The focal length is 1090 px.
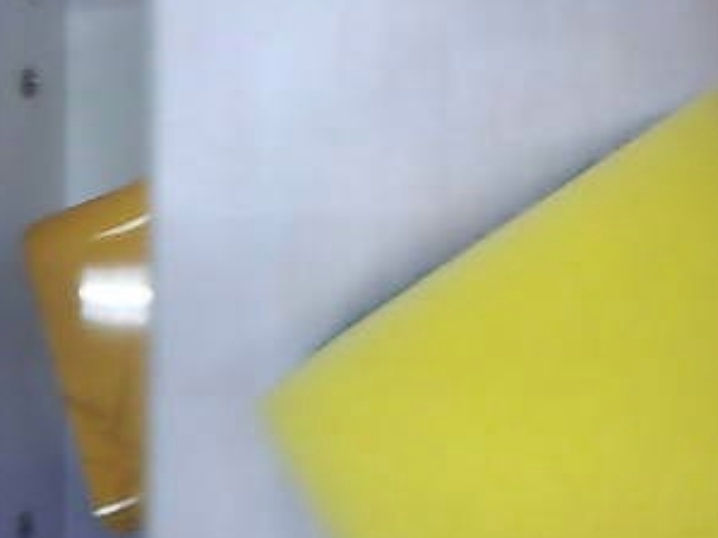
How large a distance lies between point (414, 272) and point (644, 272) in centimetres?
4.3

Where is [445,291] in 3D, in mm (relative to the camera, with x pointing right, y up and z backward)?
(10, -3, -131)

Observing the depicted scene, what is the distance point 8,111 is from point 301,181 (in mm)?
179

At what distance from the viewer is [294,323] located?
16.4 centimetres

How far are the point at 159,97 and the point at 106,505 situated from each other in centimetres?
13.8

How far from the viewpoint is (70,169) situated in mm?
347

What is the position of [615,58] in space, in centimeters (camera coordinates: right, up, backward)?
(3.7, 3.0, -15.3)

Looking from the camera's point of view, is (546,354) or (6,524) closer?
(546,354)

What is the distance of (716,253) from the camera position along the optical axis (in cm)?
12.4

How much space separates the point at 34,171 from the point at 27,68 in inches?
1.20

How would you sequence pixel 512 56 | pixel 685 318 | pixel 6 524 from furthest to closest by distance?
pixel 6 524, pixel 512 56, pixel 685 318

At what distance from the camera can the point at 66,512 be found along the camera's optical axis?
0.351 m

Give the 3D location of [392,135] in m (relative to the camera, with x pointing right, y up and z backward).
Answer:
(0.005, 0.020, -0.160)

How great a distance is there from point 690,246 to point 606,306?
1.2cm

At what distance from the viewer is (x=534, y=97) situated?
156 mm

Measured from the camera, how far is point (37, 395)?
33.2 cm

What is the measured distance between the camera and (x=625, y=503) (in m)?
0.126

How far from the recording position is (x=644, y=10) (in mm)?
152

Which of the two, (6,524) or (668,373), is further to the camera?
(6,524)

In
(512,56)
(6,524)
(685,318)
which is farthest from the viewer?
(6,524)

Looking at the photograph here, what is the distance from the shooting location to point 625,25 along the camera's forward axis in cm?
15.3
